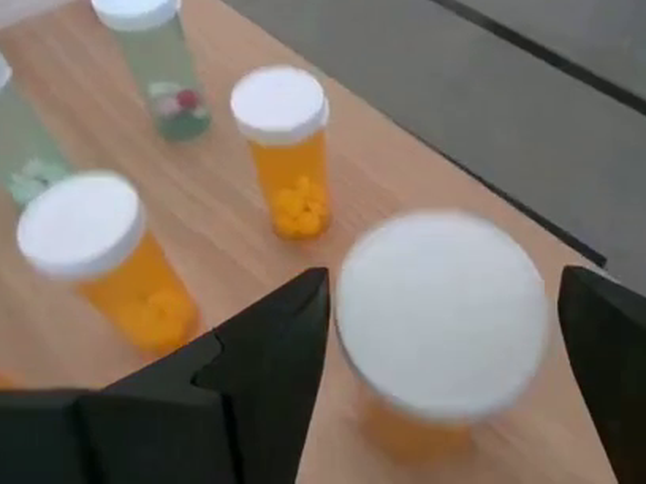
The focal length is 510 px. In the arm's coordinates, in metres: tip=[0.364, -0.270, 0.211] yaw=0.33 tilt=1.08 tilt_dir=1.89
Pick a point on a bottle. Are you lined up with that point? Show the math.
Bottle: at (277, 97)
Where the gripper would land if lowered straight down: (430, 398)
Offset right in the picture ≈ -0.045 m
Offset up in the picture ≈ 0.061 m
Picture right, in the arm's axes = (cos(yaw), sin(yaw)) = (cos(0.33), sin(0.33)) = (0.946, 0.324)
Picture up, in the arm's axes = (-sin(yaw), cos(yaw)) = (-0.324, 0.946)
Move = offset right · picture right + offset up · picture up = -0.045 · (0.946, 0.324) + 0.061 · (-0.324, 0.946) = (-0.062, 0.043) m
New position = tip + move = (0.364, -0.270) + (-0.062, 0.043) = (0.302, -0.227) m
Distance to move = √((-0.062)² + 0.043²) = 0.075 m
Lined up (within 0.02 m)? 0.075 ≥ 0.02, so no
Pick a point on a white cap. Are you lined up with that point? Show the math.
White cap: at (81, 228)
Where the gripper would land if lowered straight down: (430, 398)
Offset right in the picture ≈ -0.083 m
Offset up in the picture ≈ 0.015 m
Picture right, in the arm's axes = (cos(yaw), sin(yaw)) = (cos(0.33), sin(0.33)) = (0.946, 0.324)
Picture up, in the arm's axes = (-sin(yaw), cos(yaw)) = (-0.324, 0.946)
Move = offset right · picture right + offset up · picture up = -0.083 · (0.946, 0.324) + 0.015 · (-0.324, 0.946) = (-0.083, -0.013) m
New position = tip + move = (0.364, -0.270) + (-0.083, -0.013) = (0.281, -0.283) m
Distance to move = √((-0.083)² + (-0.013)²) = 0.084 m
Lined up (within 0.02 m)? 0.084 ≥ 0.02, so no
